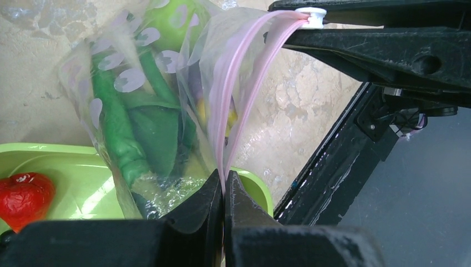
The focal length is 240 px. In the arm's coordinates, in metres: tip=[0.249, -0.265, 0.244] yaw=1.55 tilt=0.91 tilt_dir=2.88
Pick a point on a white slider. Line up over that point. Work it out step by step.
White slider: pixel (317, 13)
Going straight down, the gripper lands at: (189, 155)
Offset right in the image ≈ 0.034 m
Offset up in the image ≈ 0.084 m
Image right, in the arm's axes = (cos(yaw), sin(yaw)) = (cos(1.55), sin(1.55)) = (0.021, 1.000)
Image up, in the arm's axes = (-sin(yaw), cos(yaw)) = (-1.000, 0.021)
Move = offset right × image right + offset up × image up = 0.034 × (0.021, 1.000) + 0.084 × (-1.000, 0.021) = (-0.083, 0.036) m
Goal = tip + move = (0.249, -0.265) + (-0.083, 0.036) = (0.166, -0.229) m
Length of the move = √((-0.083)² + 0.036²) = 0.090 m
Lined up before moving (within 0.02 m)? 0.090 ≥ 0.02, so no
